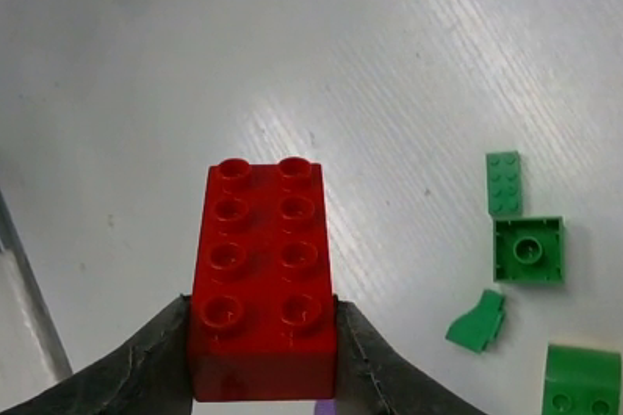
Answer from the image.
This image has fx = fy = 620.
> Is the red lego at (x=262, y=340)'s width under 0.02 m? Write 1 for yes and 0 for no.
0
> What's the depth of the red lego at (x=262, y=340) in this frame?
0.128 m
